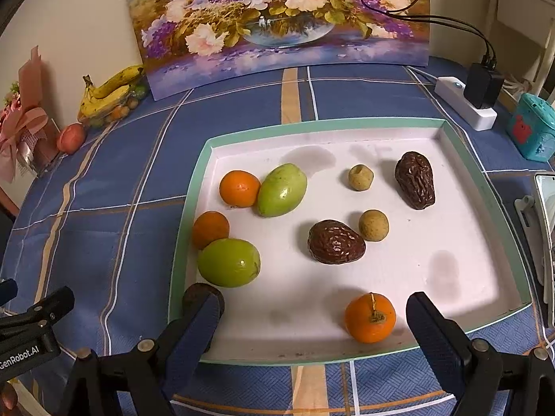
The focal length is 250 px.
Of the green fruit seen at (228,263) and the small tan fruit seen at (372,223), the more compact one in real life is the small tan fruit.
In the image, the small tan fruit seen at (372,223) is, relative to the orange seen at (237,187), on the right.
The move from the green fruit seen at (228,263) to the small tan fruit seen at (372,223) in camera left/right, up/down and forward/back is 10.8 cm to the right, 2.9 cm up and 2.0 cm forward.
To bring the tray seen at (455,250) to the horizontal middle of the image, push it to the left.
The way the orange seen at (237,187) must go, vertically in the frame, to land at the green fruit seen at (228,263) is down.
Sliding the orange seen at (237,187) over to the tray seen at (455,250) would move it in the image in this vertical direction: down.
